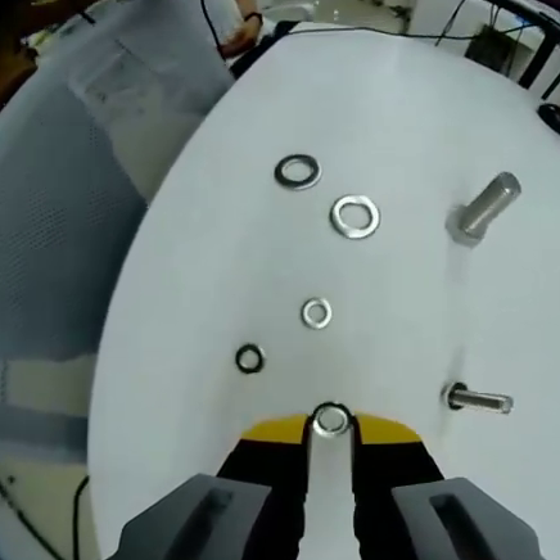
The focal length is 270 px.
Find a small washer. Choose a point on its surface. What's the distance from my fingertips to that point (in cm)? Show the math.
Where the fingertips would meet: at (330, 421), depth ≈ 12.5 cm
Small washer: at (355, 233), depth ≈ 18.1 cm
Ahead = object depth - fingertip depth = 18.1 - 12.5 = 5.6 cm
Right of the fingertips ≈ 1.8 cm
Down from the fingertips ≈ -10.5 cm
Distance = √(ahead² + right² + down²) = √(5.6² + 1.8² + (-10.5)²) = 12.0 cm
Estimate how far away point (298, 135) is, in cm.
20.5
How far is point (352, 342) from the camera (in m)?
0.17
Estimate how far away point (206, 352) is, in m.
0.16
